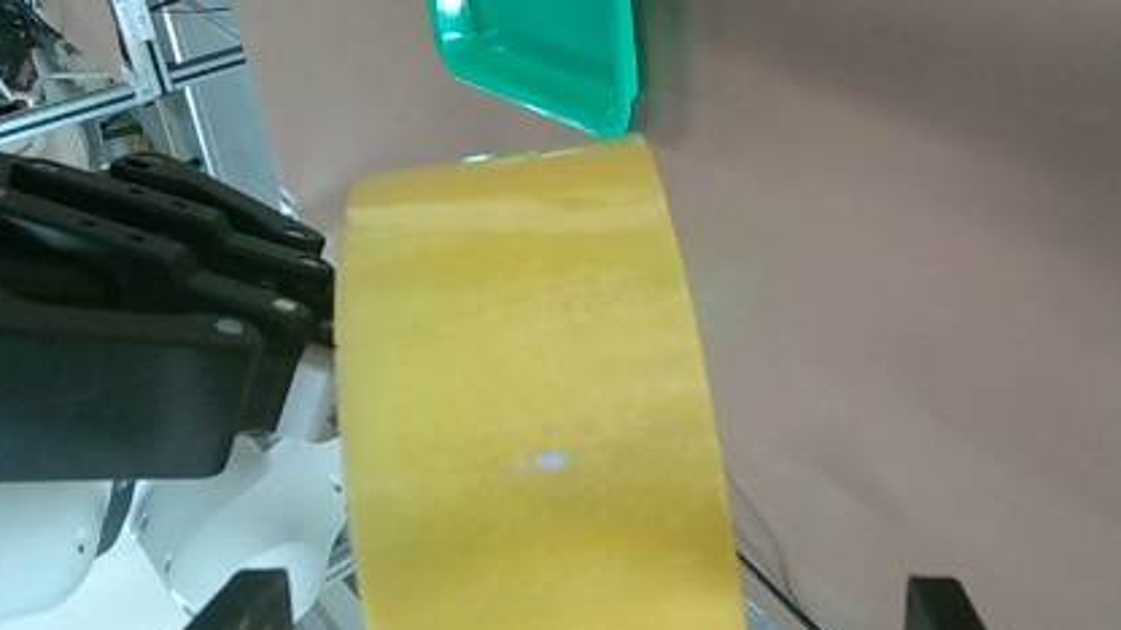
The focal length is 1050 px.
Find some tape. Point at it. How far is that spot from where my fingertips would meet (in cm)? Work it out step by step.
Where the fingertips would meet: pixel (609, 599), depth ~ 16.4 cm
Tape: pixel (529, 445), depth ~ 14.5 cm
Forward = object depth - fingertip depth = 14.5 - 16.4 = -1.9 cm
Right of the fingertips ~ -1.0 cm
Down from the fingertips ~ -2.8 cm
Straight-line distance = sqrt(forward**2 + right**2 + down**2) = sqrt((-1.9)**2 + (-1.0)**2 + (-2.8)**2) = 3.5 cm
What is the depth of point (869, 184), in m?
0.641
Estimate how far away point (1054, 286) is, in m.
0.565
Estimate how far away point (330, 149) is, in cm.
131.7
